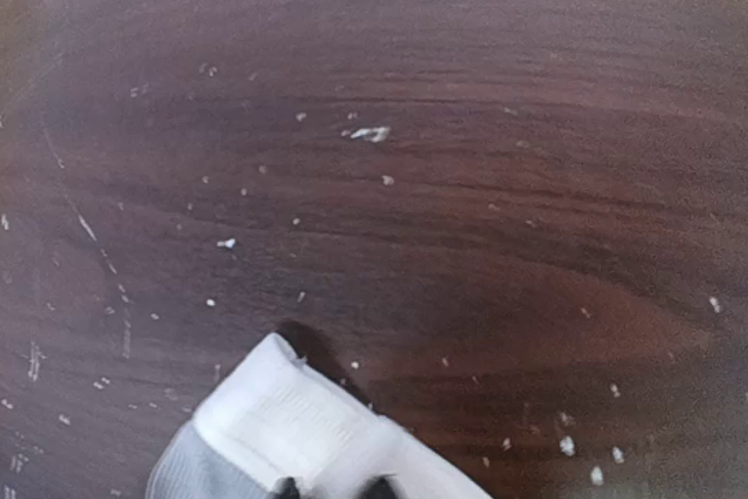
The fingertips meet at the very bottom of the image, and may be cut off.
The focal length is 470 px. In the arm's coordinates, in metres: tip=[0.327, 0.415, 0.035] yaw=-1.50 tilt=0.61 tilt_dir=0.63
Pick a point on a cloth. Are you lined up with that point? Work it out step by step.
Cloth: pixel (275, 422)
Going straight down, the gripper lands at: (357, 473)
Gap right in the image ≈ -0.022 m
Gap up in the image ≈ 0.013 m
Image right, in the arm's axes = (cos(yaw), sin(yaw)) = (cos(-1.50), sin(-1.50)) = (0.071, -0.997)
Image up, in the arm's axes = (-sin(yaw), cos(yaw)) = (0.997, 0.071)
Move = gap right * image right + gap up * image up = -0.022 * (0.071, -0.997) + 0.013 * (0.997, 0.071) = (0.011, 0.023) m
Goal = tip + move = (0.327, 0.415) + (0.011, 0.023) = (0.338, 0.438) m
Distance to move = sqrt(0.011^2 + 0.023^2) = 0.025 m
Lined up (within 0.02 m)? 0.025 >= 0.02, so no
